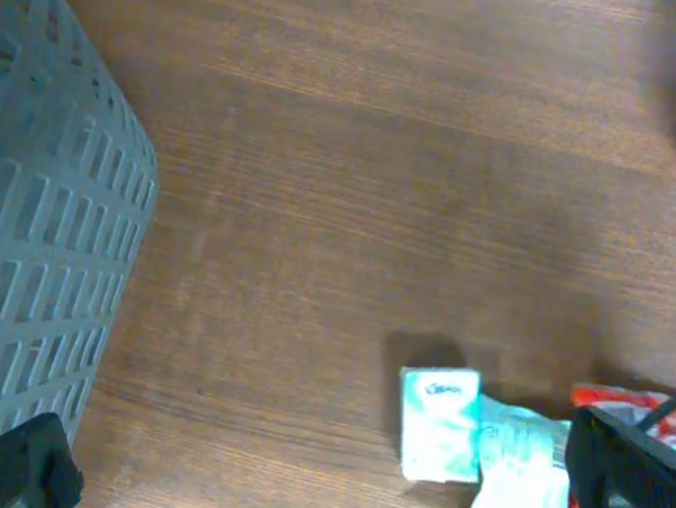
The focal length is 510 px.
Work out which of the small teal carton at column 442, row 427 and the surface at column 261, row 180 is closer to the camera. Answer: That's the small teal carton at column 442, row 427.
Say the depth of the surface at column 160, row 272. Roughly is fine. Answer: That's 39 centimeters.
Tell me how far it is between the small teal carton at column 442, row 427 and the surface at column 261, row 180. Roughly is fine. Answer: Looks like 23 centimeters.
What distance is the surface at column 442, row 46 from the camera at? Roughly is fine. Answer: Looks like 41 centimeters.
